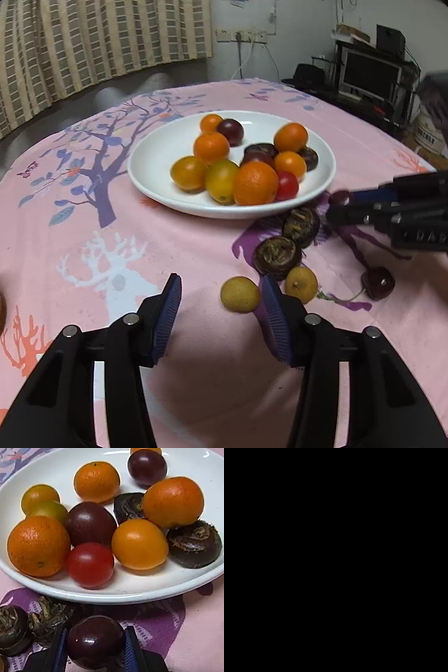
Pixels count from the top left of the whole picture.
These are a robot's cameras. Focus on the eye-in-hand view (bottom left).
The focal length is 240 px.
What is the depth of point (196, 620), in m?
0.146
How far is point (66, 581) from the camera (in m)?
0.171
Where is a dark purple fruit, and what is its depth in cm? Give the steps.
Position in the image: (95, 646)
Opposite edges: (67, 642), (124, 642)
Apparent size = 124 − 67 = 57 px
Actual size ≈ 2.8 cm
Distance from the camera = focal length × actual size / apparent size = 240 × 2.8 / 57 = 11.8 cm
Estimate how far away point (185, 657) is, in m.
0.131
